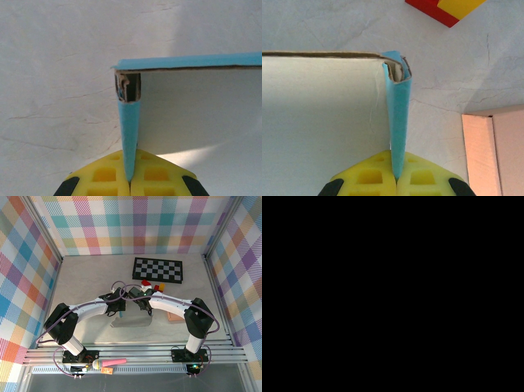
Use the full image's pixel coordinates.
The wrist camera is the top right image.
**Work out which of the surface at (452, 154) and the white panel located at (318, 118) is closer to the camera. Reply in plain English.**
When the surface at (452, 154) and the white panel located at (318, 118) are compared by distance to the camera, the closer is the white panel located at (318, 118).

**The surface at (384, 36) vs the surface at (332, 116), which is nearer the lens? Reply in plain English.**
Of the surface at (384, 36) and the surface at (332, 116), nearest the camera position is the surface at (332, 116).

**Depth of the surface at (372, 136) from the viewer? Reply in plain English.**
The depth of the surface at (372, 136) is 16.0 cm.

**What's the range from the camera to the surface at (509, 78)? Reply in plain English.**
The surface at (509, 78) sits 22.4 cm from the camera.

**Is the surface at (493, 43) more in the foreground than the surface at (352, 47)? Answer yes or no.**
no

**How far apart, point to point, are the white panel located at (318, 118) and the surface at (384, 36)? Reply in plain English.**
The white panel located at (318, 118) and the surface at (384, 36) are 10.8 cm apart.

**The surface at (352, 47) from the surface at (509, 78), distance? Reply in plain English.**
The actual distance between the surface at (352, 47) and the surface at (509, 78) is close to 20.9 cm.

